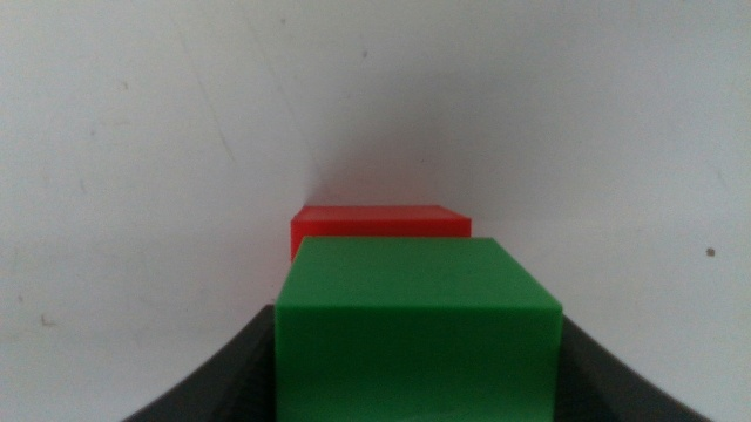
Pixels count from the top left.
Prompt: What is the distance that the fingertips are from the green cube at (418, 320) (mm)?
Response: The gap is 22 mm.

